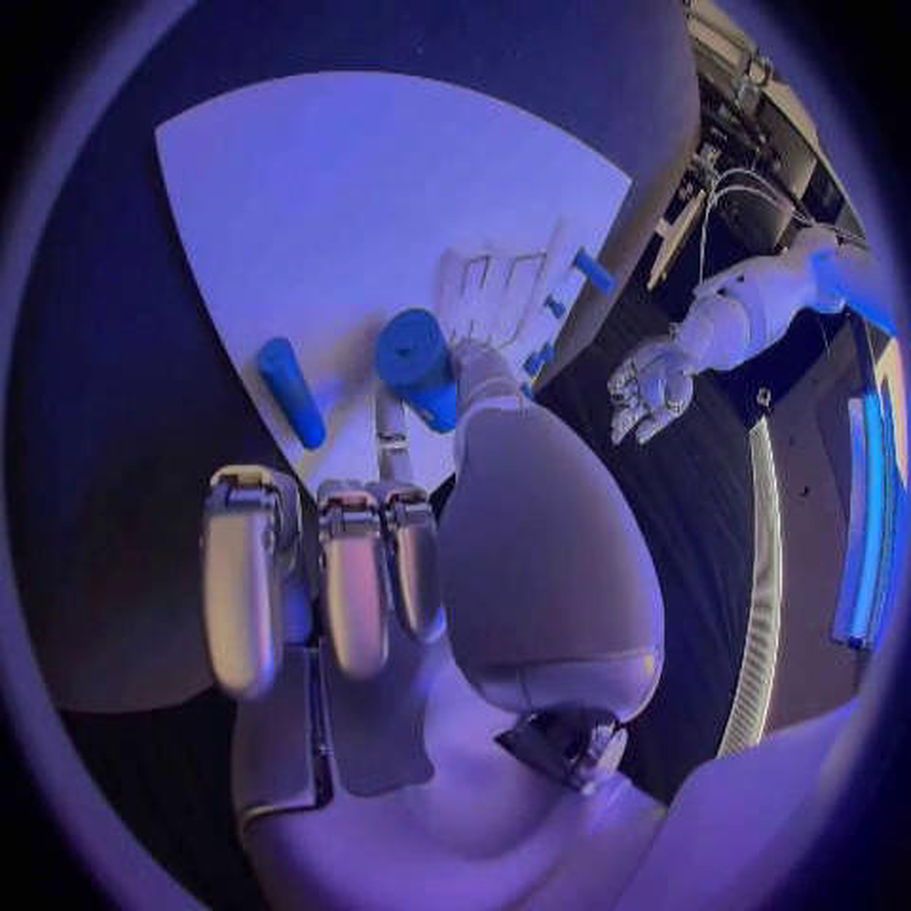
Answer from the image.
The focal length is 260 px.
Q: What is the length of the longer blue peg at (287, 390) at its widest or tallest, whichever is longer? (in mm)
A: 43
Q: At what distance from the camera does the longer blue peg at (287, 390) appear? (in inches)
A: 3.3
